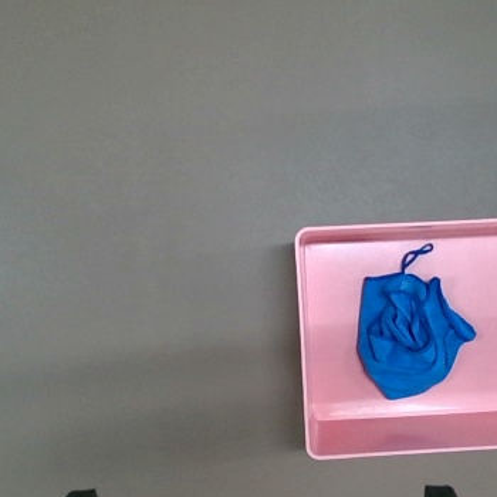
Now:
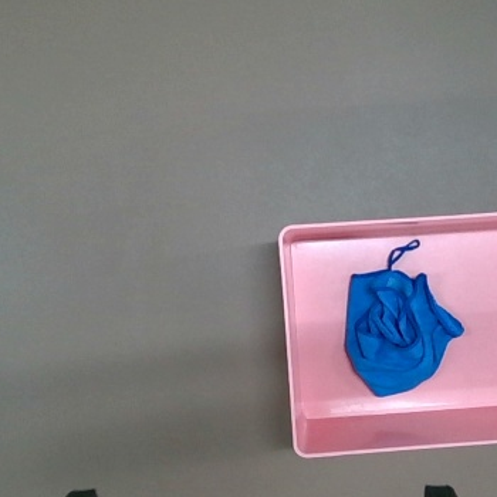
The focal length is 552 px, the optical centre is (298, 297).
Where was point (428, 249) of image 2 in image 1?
[441, 253]
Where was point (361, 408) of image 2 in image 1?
[372, 410]
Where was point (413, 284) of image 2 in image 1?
[427, 288]
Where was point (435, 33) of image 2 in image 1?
[452, 37]
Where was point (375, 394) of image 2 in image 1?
[386, 397]
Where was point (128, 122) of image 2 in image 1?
[144, 122]
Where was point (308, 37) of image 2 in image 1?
[326, 40]
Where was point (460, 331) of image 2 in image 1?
[472, 335]
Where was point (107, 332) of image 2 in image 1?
[119, 331]
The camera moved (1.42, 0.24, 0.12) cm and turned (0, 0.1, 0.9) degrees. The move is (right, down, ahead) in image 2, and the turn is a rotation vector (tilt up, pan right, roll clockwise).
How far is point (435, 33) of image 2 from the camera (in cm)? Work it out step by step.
Same point in image 1: (452, 37)
Lens distortion: small
Without the rotation = (452, 37) rotated by (0, -0.1, -0.9) degrees = (447, 35)
Disparity in x = 447 - 435 = 12 px
Pixels from centre = 447 - 298 = 149 px
Depth = (focal length * move right - pixels from centre * move ahead) / disparity = (552 * 1.42 - 149 * 0.12) / 12 = (783.84 - 17.88) / 12 = 765.96 / 12 = 63.8 cm
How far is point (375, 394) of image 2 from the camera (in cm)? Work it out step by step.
Same point in image 1: (386, 397)
Lens distortion: small
Without the rotation = (386, 397) rotated by (0, -0.1, -0.9) degrees = (387, 396)
Disparity in x = 387 - 375 = 12 px
Pixels from centre = 387 - 298 = 89 px
Depth = (focal length * move right - pixels from centre * move ahead) / disparity = (552 * 1.42 - 89 * 0.12) / 12 = (783.84 - 10.68) / 12 = 773.16 / 12 = 64.4 cm
